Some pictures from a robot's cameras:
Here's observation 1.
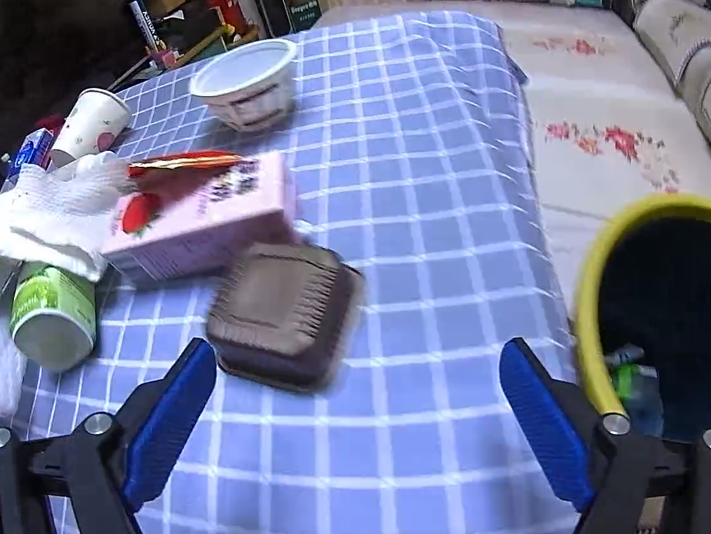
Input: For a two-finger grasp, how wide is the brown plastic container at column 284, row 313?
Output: 6.4 cm.
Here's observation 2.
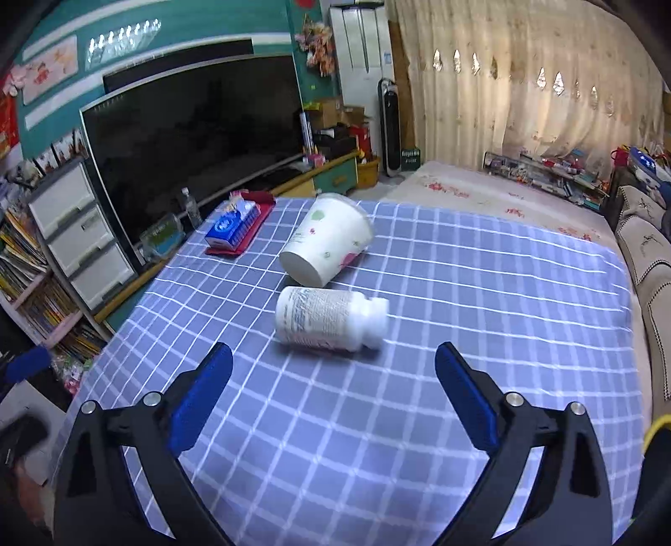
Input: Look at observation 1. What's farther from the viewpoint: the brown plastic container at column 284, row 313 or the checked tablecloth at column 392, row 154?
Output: The checked tablecloth.
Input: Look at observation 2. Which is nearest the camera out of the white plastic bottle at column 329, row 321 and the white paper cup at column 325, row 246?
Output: The white plastic bottle.
